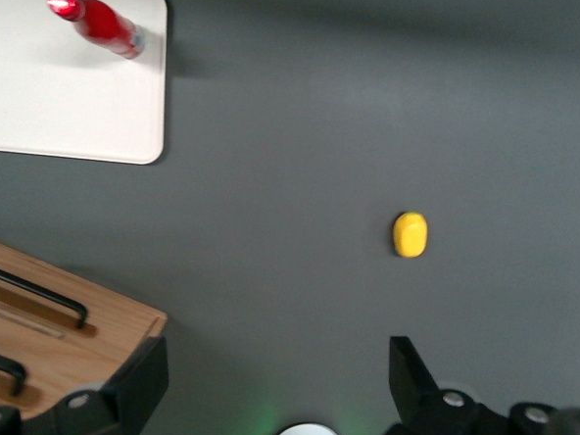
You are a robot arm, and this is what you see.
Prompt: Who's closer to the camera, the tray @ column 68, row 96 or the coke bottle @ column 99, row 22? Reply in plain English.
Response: The coke bottle, it seems.

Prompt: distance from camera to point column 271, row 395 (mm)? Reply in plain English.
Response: Estimated at 728 mm.

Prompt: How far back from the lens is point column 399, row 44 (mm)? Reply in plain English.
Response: 592 mm or so.

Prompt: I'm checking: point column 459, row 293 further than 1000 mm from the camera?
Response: No

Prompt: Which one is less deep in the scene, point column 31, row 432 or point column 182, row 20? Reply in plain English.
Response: Point column 31, row 432 is the nearer one.

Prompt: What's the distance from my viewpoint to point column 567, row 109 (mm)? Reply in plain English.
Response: It's roughly 630 mm from the lens.

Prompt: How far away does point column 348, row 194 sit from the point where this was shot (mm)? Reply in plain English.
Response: I'd say 644 mm.

